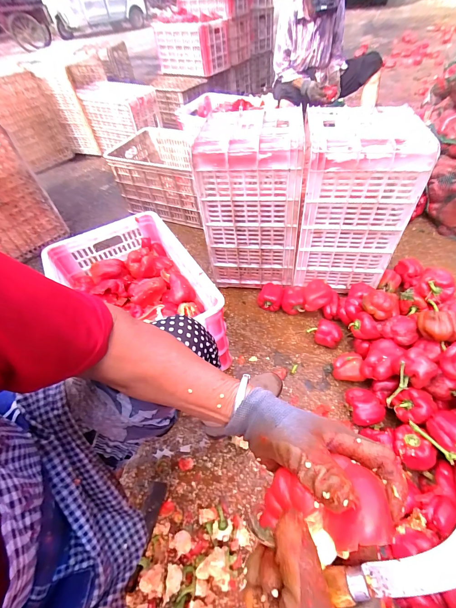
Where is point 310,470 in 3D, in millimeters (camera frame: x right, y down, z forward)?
(65, 132, 210)

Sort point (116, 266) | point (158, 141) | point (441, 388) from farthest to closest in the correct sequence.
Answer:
point (158, 141) → point (116, 266) → point (441, 388)

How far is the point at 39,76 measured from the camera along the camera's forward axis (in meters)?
1.947

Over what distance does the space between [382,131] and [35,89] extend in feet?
7.657

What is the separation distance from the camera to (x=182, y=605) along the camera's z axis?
1.715 feet

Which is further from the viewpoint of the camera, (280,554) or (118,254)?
(118,254)

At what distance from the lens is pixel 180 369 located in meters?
0.297

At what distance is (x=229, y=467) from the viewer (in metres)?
0.680

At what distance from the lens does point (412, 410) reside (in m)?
0.600

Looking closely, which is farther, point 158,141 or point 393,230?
point 158,141

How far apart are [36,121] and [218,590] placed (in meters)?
2.779

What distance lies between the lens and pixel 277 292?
0.971m

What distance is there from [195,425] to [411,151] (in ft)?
2.858

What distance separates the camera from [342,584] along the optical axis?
178 mm

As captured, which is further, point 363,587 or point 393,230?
point 393,230

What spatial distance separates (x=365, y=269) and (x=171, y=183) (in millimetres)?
933

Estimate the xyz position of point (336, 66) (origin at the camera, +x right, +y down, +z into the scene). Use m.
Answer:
(0.649, -1.404, 1.627)

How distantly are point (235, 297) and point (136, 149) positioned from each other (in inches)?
44.33

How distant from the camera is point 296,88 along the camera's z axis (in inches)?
65.04

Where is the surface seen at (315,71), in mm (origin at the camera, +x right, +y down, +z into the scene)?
(539, -1421, 1688)

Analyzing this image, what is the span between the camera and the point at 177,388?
29.2 centimetres

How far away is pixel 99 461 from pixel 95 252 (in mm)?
726

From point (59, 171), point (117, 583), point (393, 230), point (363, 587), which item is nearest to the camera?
point (363, 587)
